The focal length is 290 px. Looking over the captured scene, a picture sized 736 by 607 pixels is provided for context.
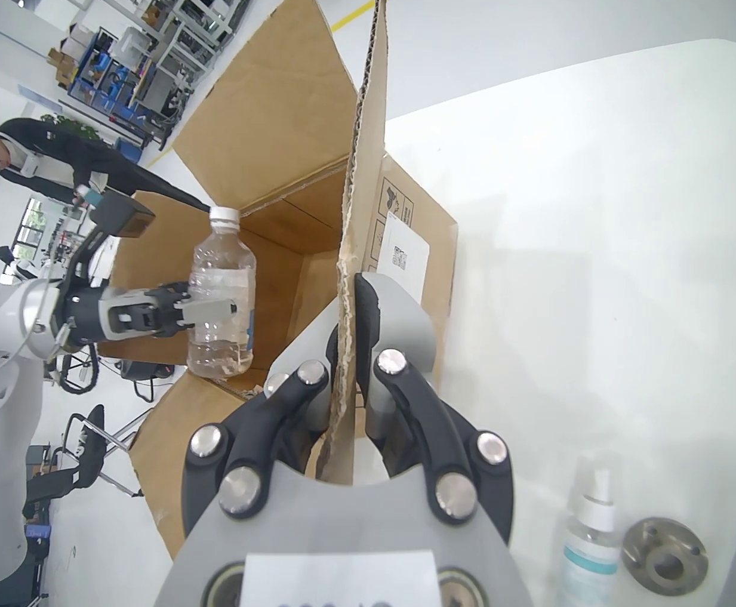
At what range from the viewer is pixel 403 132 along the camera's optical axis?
18.01 inches

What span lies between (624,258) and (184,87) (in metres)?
5.67

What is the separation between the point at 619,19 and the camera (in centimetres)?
85.0

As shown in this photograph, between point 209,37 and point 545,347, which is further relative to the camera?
point 209,37

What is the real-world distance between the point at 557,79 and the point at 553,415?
14.97 inches

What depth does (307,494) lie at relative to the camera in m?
0.06

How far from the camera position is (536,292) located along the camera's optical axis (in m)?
0.29

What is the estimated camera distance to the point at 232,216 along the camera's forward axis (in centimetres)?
30.0

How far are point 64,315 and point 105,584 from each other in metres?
3.43

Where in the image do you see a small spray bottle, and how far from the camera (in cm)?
(589, 547), 20.0 cm

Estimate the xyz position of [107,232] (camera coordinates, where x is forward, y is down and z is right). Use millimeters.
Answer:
(244, -66, -244)

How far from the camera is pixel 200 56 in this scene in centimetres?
367.0

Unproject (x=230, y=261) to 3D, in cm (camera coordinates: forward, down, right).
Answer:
(29.6, -4.4, -14.8)

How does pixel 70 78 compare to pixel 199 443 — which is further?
pixel 70 78

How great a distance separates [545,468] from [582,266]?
192 mm

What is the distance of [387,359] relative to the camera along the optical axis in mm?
82

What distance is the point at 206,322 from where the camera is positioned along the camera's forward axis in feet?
0.92

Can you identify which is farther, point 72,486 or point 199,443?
point 72,486

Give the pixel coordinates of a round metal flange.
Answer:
(663,560)
